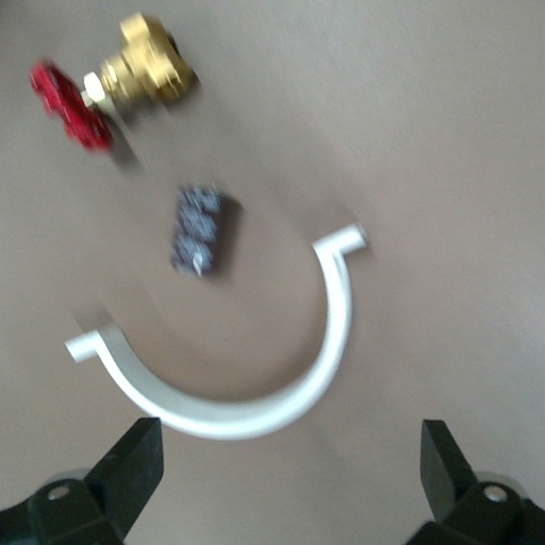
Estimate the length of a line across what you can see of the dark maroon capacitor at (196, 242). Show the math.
True span ≈ 5.1 cm
Endpoints: (188, 274), (210, 187)
Span in the image = √((210 - 188)² + (274 - 187)²) = 90 px
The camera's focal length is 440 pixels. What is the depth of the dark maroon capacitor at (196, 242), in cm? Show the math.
Distance = focal length × true span / span in the image = 440 × 5.1 / 90 = 24.9 cm
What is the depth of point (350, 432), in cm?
28.4
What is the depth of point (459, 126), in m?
0.24
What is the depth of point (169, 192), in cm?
27.1
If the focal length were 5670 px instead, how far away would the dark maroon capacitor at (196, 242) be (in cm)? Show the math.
Distance = focal length × true span / span in the image = 5670 × 5.1 / 90 = 321.3 cm
